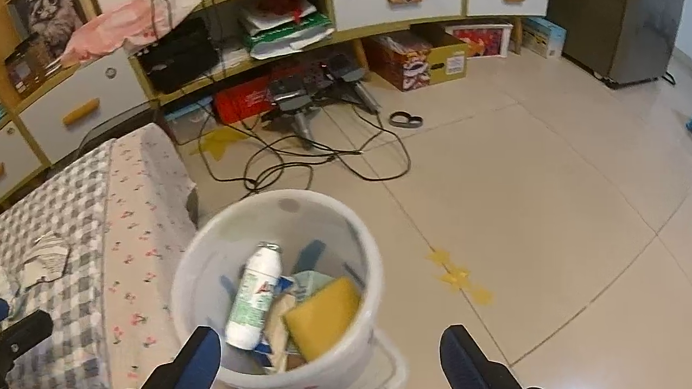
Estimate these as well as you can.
(1) To get the bucket near 318,234 to the yellow sponge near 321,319, which way does it have to go in the frame: down or up?
Solution: Down
(2) Is the white bottle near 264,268 wider than 17 millimetres in width?
Solution: Yes
(3) So if the white bottle near 264,268 were to go to where the bucket near 318,234 is, what's that move in the camera's left/right, up/down and forward/back?
Solution: Right by 57 millimetres, up by 36 millimetres, forward by 10 millimetres
